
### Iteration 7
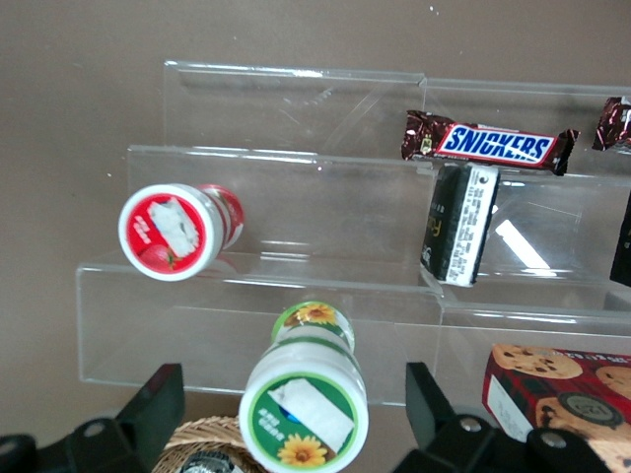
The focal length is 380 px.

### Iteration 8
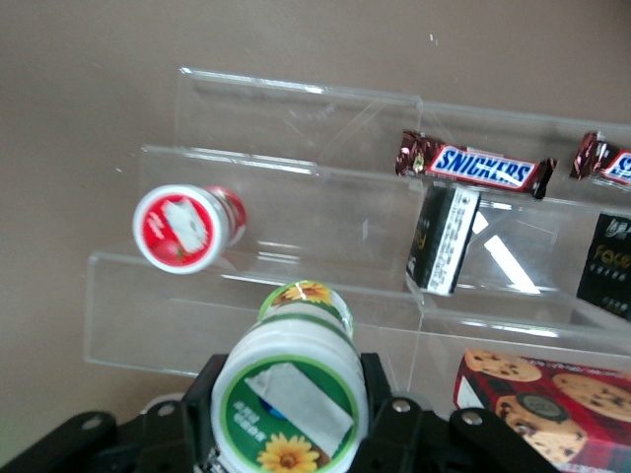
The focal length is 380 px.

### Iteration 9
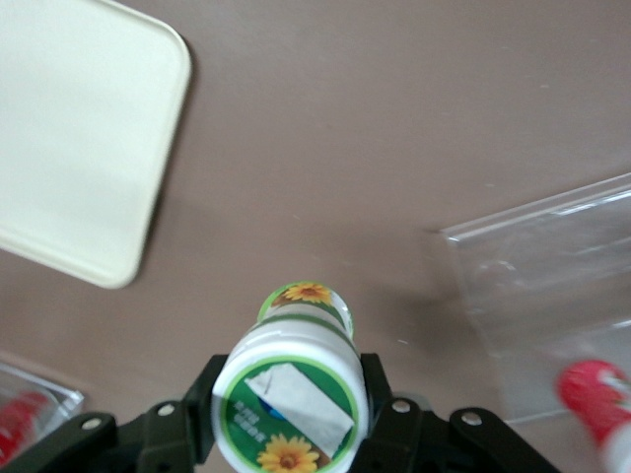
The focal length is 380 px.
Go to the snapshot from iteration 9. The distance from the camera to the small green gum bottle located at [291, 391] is 124 mm.
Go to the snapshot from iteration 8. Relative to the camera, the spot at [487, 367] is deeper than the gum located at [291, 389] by 114 mm.
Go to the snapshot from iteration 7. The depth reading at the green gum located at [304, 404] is 154 mm.
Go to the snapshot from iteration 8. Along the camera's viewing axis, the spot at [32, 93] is 389 mm out.
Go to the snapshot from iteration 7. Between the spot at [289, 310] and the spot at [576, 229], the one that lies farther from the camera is the spot at [576, 229].
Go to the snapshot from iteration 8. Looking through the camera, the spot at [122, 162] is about 396 mm away.
